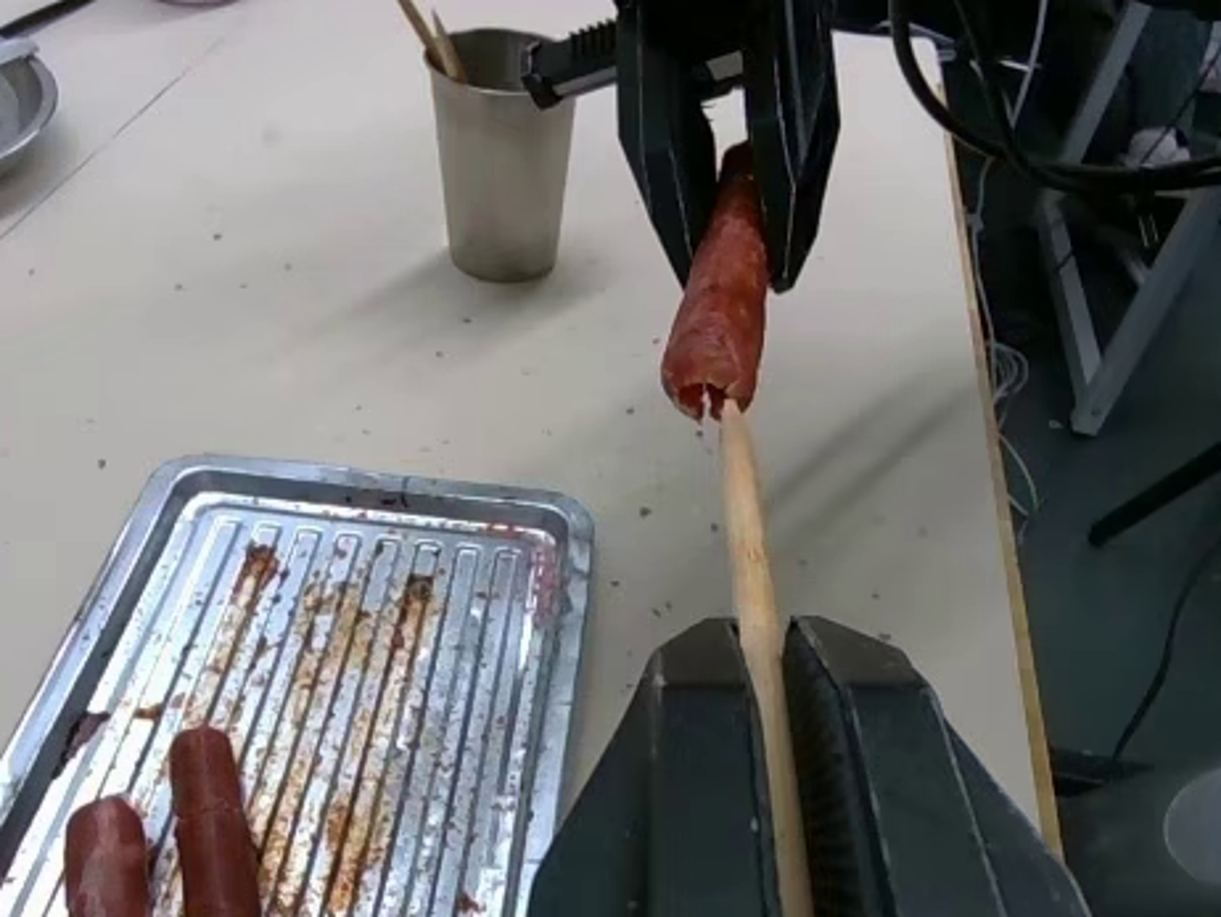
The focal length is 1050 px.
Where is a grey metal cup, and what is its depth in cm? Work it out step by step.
Location: (506, 149)
Edges: (439, 162), (570, 147)
Size in pixels = √((570 - 439)² + (162 - 147)²) = 132 px
Actual size ≈ 5.2 cm
Distance = focal length × actual size / size in pixels = 1050 × 5.2 / 132 = 41.4 cm
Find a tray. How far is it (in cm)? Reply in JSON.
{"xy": [376, 630], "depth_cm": 31.0}
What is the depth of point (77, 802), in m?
0.263
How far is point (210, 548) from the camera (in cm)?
32.2
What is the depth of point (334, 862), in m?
0.259
